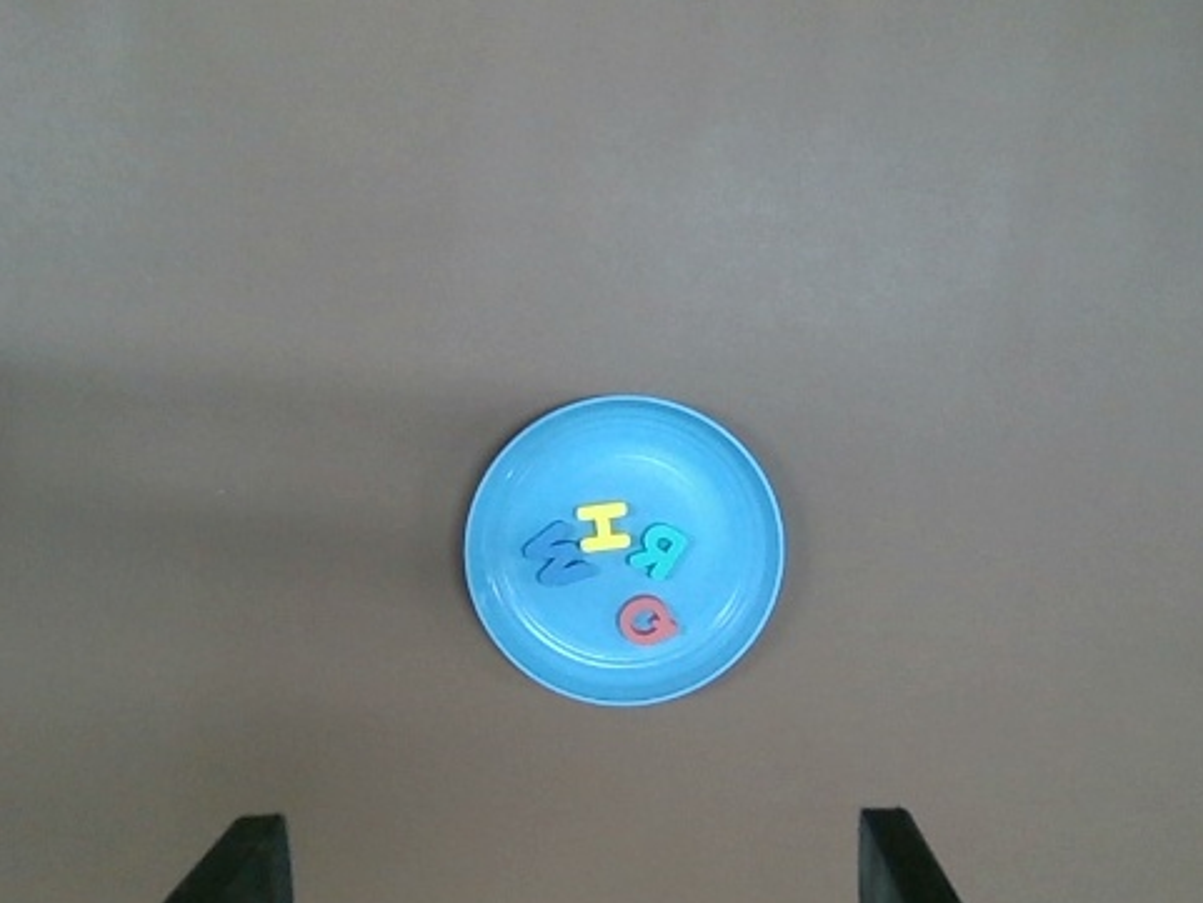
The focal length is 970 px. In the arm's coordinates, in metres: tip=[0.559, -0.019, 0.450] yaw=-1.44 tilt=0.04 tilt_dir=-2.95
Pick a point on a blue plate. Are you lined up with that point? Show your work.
Blue plate: pixel (626, 531)
Spot straight below the gripper: (614, 455)
Offset right in the image ~ 0.007 m
Offset up in the image ~ -0.048 m
Image right, in the arm's axes = (cos(yaw), sin(yaw)) = (cos(-1.44), sin(-1.44)) = (0.130, -0.991)
Image up, in the arm's axes = (-sin(yaw), cos(yaw)) = (0.991, 0.130)
Move = offset right * image right + offset up * image up = 0.007 * (0.130, -0.991) + (-0.048) * (0.991, 0.130) = (-0.047, -0.013) m
Goal = tip + move = (0.559, -0.019) + (-0.047, -0.013) = (0.512, -0.032) m
Distance to move = sqrt((-0.047)**2 + (-0.013)**2) = 0.049 m
Lined up (within 0.02 m)? 0.049 >= 0.02, so no
